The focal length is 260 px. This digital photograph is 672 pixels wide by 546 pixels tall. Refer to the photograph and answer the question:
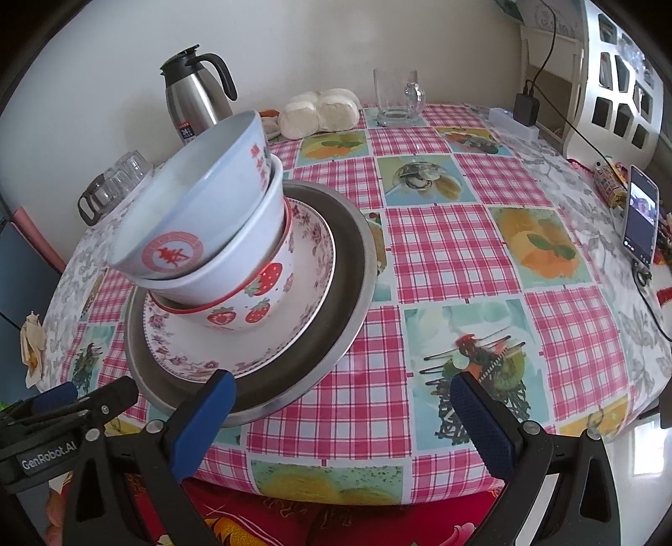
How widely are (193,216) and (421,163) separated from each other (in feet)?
1.098

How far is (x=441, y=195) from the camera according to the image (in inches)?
11.13

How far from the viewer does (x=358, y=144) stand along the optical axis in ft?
1.209

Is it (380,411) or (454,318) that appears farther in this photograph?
(454,318)

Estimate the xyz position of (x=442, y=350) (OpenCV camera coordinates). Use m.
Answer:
(0.080, 0.043, 0.190)

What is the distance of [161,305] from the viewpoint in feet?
0.424

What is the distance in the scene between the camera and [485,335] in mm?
189

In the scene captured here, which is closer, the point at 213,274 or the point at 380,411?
the point at 213,274

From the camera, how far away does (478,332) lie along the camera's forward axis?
0.629 ft

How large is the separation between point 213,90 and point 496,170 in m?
0.539

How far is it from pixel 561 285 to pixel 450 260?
0.434 feet

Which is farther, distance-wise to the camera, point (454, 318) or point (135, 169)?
point (135, 169)

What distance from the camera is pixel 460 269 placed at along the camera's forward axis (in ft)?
0.738

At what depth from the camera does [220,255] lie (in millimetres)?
106

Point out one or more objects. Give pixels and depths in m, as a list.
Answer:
- checked tablecloth (454, 251): 0.237 m
- round flowered plate (288, 323): 0.180 m
- shallow metal tray (348, 302): 0.161 m

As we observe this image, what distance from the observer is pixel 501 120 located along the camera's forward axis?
0.374 meters

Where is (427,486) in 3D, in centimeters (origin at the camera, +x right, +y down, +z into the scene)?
(6.2, 13.5, 14.0)

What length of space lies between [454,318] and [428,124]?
0.409 meters
